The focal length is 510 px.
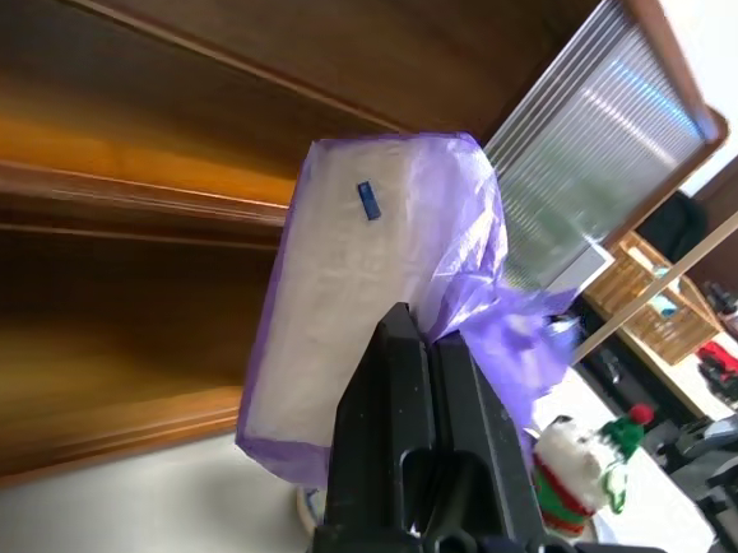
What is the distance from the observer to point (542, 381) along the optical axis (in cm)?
12.7

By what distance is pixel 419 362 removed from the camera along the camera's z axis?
0.08m

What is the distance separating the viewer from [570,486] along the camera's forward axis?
38.1 cm

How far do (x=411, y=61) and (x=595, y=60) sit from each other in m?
0.17

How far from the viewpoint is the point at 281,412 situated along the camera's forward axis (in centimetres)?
12.9

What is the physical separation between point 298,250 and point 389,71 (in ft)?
1.00

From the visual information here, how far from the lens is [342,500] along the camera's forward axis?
0.07 metres

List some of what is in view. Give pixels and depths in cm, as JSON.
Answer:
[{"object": "toy", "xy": [580, 466], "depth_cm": 38.2}]

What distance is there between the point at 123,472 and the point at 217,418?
6.2 centimetres

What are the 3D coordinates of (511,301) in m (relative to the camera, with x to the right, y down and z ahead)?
(0.037, 0.006, 0.129)

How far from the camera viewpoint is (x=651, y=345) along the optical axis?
4.060ft

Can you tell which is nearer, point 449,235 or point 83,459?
point 449,235

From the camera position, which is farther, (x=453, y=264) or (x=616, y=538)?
(x=616, y=538)

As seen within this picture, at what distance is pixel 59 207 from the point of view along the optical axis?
283 millimetres

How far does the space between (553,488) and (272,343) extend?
33.8 cm

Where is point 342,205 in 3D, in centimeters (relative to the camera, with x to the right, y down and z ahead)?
(-0.8, -2.0, 14.6)

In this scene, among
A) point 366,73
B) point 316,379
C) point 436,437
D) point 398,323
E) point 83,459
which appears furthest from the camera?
point 366,73

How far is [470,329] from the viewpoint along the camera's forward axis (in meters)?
0.11
